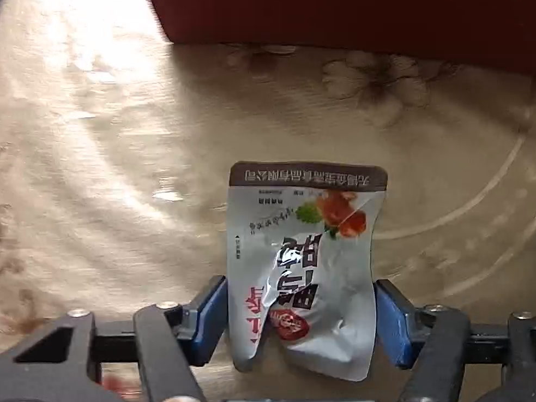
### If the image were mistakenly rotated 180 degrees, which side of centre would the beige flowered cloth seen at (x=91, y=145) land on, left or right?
right

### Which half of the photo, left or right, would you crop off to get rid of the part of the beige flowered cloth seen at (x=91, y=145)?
left

